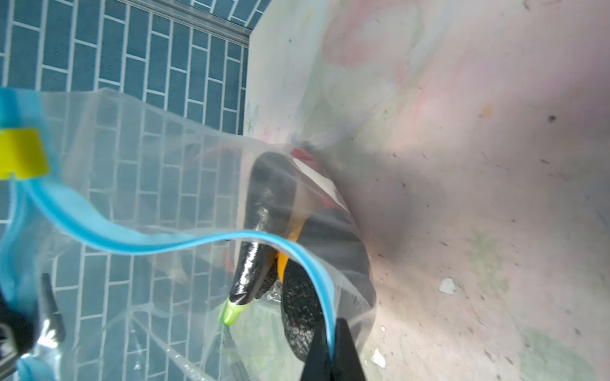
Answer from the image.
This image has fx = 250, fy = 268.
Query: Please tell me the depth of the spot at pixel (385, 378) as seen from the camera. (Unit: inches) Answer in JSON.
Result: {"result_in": 7.8}
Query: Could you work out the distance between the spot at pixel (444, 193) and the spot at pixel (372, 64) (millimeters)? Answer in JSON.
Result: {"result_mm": 138}
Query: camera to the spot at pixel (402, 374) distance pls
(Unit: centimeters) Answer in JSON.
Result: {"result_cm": 18.4}
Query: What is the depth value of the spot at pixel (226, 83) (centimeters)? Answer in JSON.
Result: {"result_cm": 68.5}
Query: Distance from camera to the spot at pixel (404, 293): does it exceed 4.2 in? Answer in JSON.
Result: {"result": true}
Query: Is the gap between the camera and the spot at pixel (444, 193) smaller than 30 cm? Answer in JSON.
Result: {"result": true}
